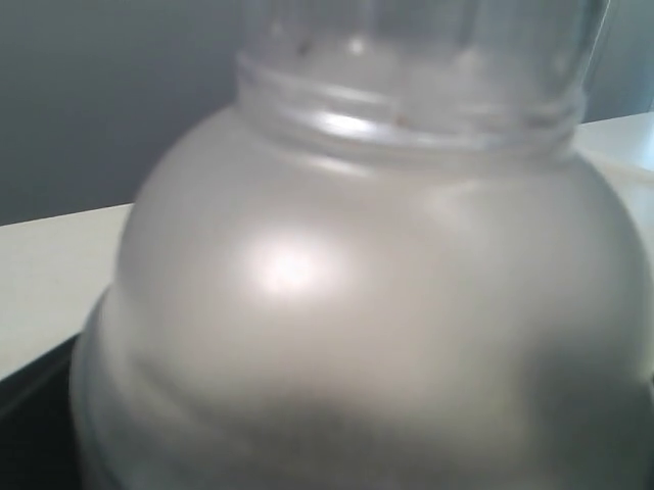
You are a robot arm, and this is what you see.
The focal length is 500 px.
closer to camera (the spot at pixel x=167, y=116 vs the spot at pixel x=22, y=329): spot at pixel x=22, y=329
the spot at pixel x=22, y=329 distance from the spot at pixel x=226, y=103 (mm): 583
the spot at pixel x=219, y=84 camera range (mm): 805
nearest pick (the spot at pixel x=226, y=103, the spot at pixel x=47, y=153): spot at pixel x=47, y=153
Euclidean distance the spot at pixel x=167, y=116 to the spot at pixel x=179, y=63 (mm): 81
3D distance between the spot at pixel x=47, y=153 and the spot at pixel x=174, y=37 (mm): 240
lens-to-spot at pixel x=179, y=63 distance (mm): 754
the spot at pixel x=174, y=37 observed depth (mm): 733
